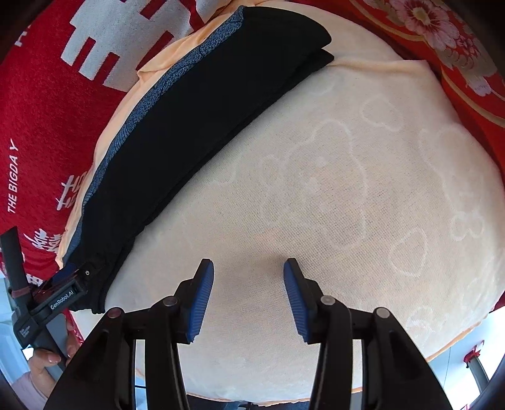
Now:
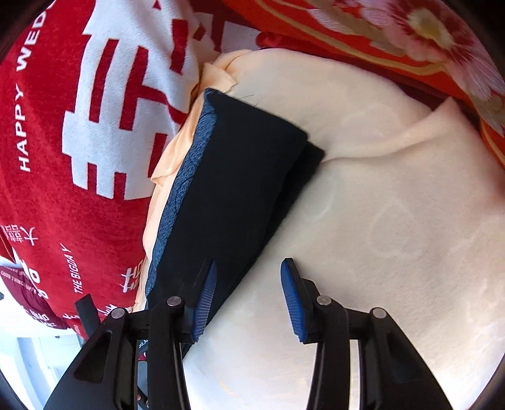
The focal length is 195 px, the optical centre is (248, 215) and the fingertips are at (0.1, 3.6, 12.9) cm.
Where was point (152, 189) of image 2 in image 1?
[133, 84]
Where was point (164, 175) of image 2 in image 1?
[153, 70]
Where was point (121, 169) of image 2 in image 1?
[117, 51]
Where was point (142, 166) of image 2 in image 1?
[137, 56]
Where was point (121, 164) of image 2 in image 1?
[121, 46]
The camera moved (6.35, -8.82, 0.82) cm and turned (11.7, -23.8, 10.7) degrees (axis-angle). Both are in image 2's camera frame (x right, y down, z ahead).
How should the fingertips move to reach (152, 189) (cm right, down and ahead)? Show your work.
Match in image 1: (133, 84)
Lens distortion: too large to triangulate
Depth by eye ≈ 30.5 cm
Right of the camera ≈ -16.5 cm
Down from the camera ≈ -4.6 cm
Offset = (right, down, depth) − fingertips = (-16.5, -4.6, 30.5) − (0.1, 3.6, 12.9) = (-16.6, -8.2, 17.6) cm
Would the fingertips close on that exact spot? no
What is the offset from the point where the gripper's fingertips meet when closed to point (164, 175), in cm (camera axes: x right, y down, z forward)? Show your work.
Match in image 1: (153, 70)
Lens distortion: too large to triangulate
Depth by eye ≈ 25.8 cm
Right of the camera ≈ -12.1 cm
Down from the camera ≈ -5.8 cm
Offset = (right, down, depth) − fingertips = (-12.1, -5.8, 25.8) − (0.1, 3.6, 12.9) = (-12.2, -9.4, 12.9) cm
Would the fingertips close on that exact spot? no
